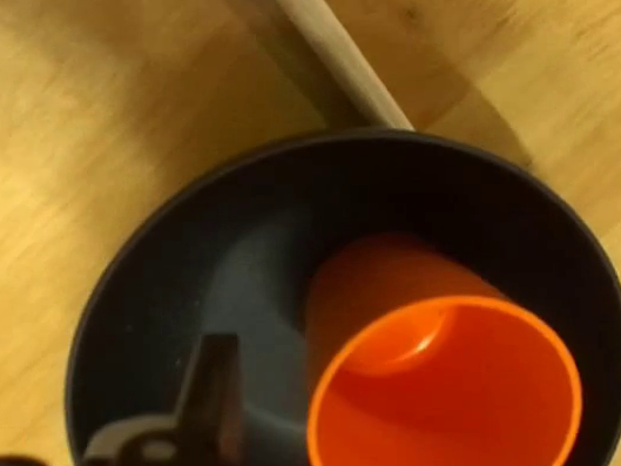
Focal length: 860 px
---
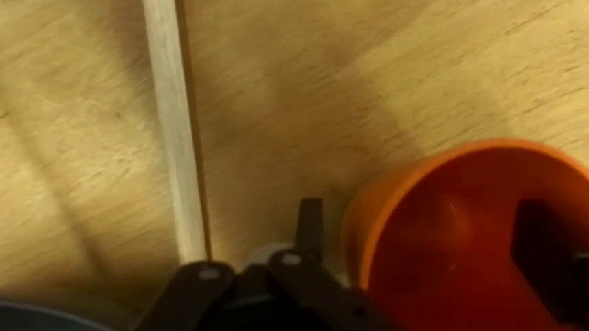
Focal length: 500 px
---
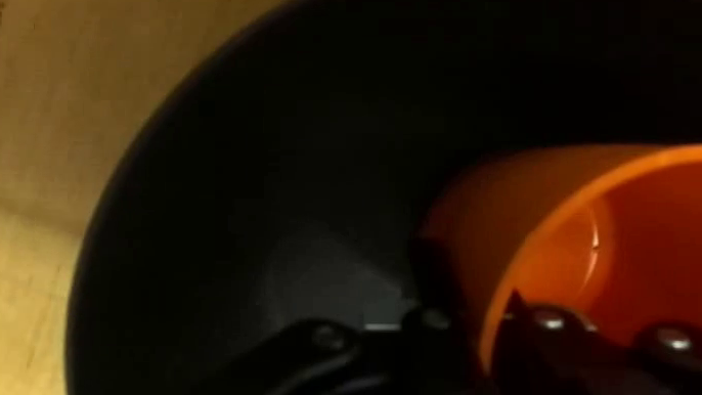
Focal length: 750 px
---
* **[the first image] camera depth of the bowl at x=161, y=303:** 27.8 cm
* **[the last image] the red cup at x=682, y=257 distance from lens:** 19.4 cm
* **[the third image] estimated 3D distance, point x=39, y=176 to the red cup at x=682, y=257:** 17.1 cm
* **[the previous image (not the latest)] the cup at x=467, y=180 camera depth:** 19.4 cm
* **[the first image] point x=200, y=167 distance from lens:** 29.1 cm
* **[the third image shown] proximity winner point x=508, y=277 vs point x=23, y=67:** point x=508, y=277
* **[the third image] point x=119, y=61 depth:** 19.6 cm
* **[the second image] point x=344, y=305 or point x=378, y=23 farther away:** point x=378, y=23
